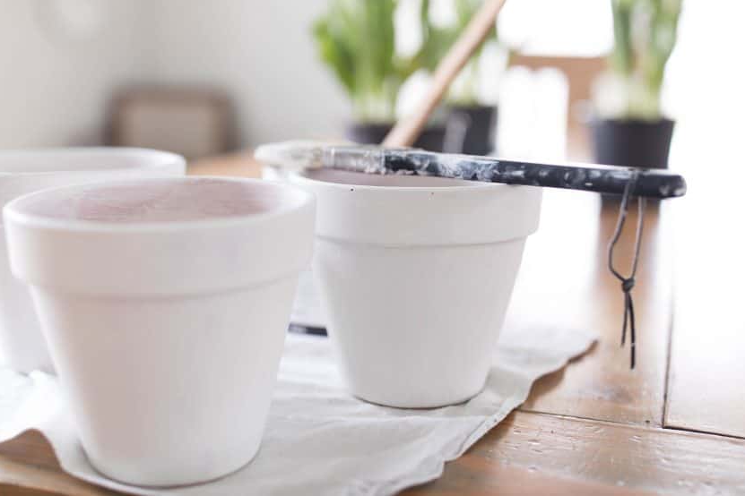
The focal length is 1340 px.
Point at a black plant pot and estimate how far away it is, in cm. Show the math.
Pixel: (383, 128)
Edge pixels: (346, 130), (444, 140)
Apparent span = sqrt((444 - 346)^2 + (140 - 130)^2) = 99 px
Actual span: about 9.5 cm
Distance = focal length * actual span / apparent span = 1340 * 9.5 / 99 = 128.6 cm
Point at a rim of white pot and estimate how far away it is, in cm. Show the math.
Pixel: (160, 242)
Edge pixels: (9, 248), (312, 234)
Apparent span = sqrt((312 - 9)^2 + (248 - 234)^2) = 303 px
Actual span: about 12.2 cm
Distance = focal length * actual span / apparent span = 1340 * 12.2 / 303 = 54.0 cm
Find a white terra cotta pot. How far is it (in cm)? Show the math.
Pixel: (165, 314)
Edge pixels: (154, 180), (178, 483)
Apparent span = sqrt((178 - 154)^2 + (483 - 180)^2) = 304 px
Actual span: about 12.6 cm
Distance = focal length * actual span / apparent span = 1340 * 12.6 / 304 = 55.5 cm
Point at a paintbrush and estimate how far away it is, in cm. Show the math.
Pixel: (471, 166)
Edge pixels: (254, 152), (684, 185)
Apparent span = sqrt((684 - 254)^2 + (185 - 152)^2) = 431 px
Actual span: about 20.0 cm
Distance = focal length * actual span / apparent span = 1340 * 20.0 / 431 = 62.2 cm
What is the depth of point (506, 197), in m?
0.628
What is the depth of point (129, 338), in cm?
54.7
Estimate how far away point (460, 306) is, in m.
0.637
